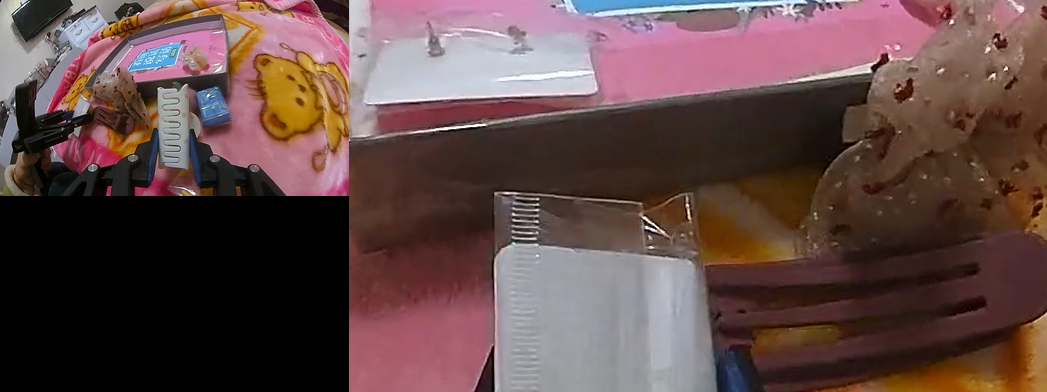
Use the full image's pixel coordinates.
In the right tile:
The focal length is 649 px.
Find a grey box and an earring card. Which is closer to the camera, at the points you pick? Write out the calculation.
Grey box: at (575, 163), depth ≈ 14.9 cm
Earring card: at (480, 63), depth ≈ 17.8 cm
Depths: 14.9 < 17.8
Closer: grey box
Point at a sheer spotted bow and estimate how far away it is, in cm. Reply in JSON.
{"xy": [964, 110], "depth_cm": 11.7}
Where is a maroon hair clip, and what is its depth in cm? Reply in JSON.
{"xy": [880, 310], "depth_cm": 14.6}
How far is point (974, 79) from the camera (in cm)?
11.3
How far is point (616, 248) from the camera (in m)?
0.115
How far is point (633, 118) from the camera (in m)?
0.140
